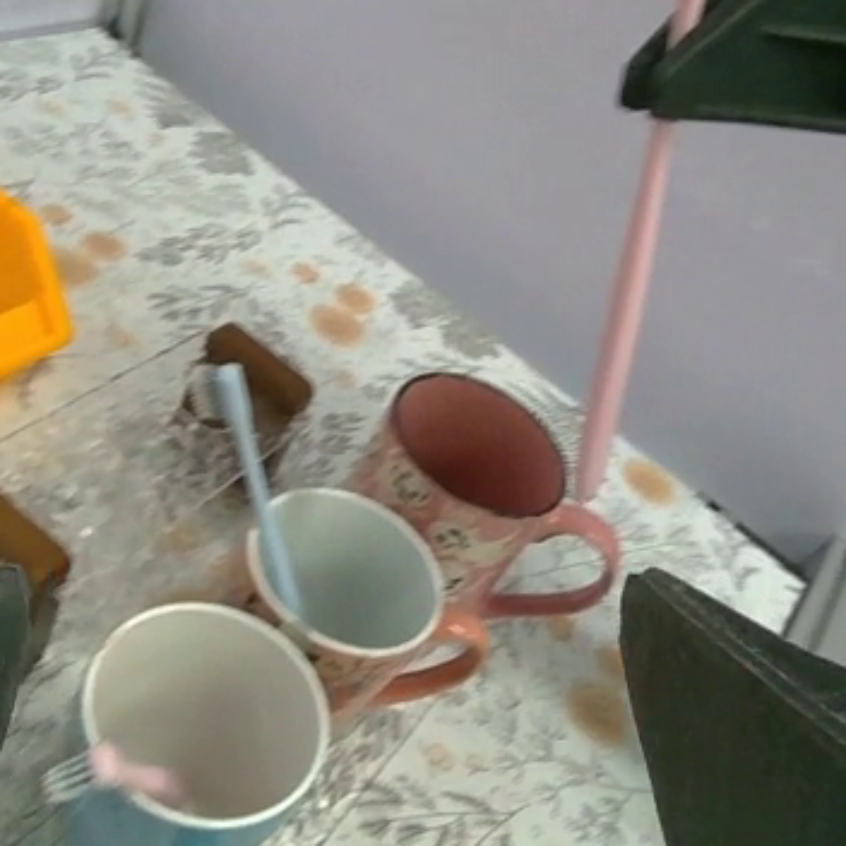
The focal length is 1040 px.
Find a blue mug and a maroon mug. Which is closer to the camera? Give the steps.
Blue mug: pixel (205, 705), depth ≈ 37.8 cm
Maroon mug: pixel (467, 460), depth ≈ 50.0 cm
Comparison: 37.8 < 50.0
Closer to the camera: blue mug
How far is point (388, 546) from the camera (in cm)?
43.2
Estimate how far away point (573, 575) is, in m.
0.620
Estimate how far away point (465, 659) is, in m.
0.445
